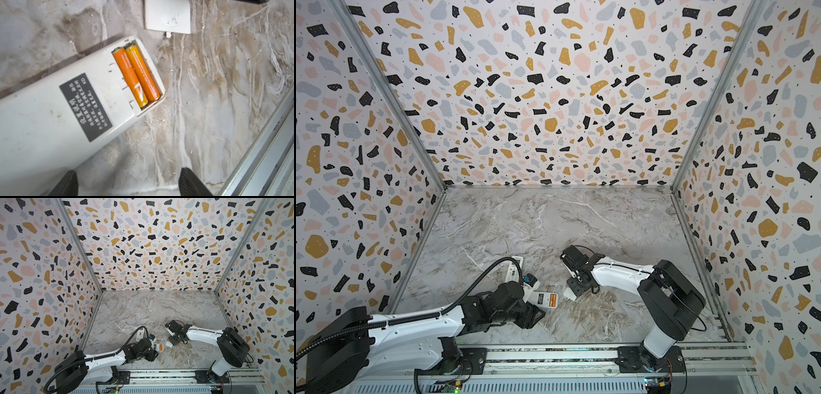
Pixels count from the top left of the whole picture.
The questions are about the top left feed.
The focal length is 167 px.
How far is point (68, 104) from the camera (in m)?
0.100
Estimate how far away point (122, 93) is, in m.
0.113
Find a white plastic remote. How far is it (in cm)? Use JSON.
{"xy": [22, 134], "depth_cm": 9.0}
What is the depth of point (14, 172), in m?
0.087
